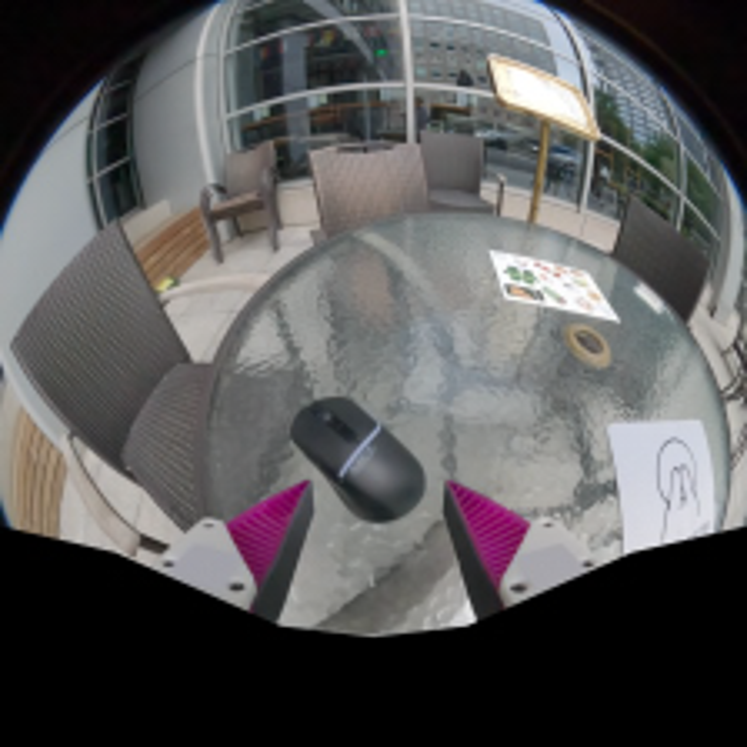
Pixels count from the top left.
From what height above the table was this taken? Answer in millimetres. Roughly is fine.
About 219 mm

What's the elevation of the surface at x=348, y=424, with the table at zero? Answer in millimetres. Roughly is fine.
About 41 mm

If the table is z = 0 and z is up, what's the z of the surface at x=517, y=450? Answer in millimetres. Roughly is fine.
About 0 mm

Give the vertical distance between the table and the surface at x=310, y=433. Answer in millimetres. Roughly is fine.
About 35 mm

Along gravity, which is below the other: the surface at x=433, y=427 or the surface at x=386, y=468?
The surface at x=433, y=427

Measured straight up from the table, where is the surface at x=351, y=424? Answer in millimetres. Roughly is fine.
About 40 mm

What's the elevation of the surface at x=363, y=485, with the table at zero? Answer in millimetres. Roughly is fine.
About 35 mm

